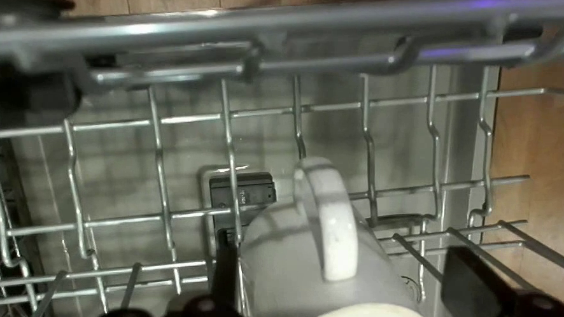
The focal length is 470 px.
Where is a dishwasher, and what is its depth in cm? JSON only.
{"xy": [31, 115], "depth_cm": 10.6}
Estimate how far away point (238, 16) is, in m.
0.078
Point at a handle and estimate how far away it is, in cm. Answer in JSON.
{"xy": [320, 191], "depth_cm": 19.6}
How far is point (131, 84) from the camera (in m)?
0.122
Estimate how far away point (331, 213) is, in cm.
18.9
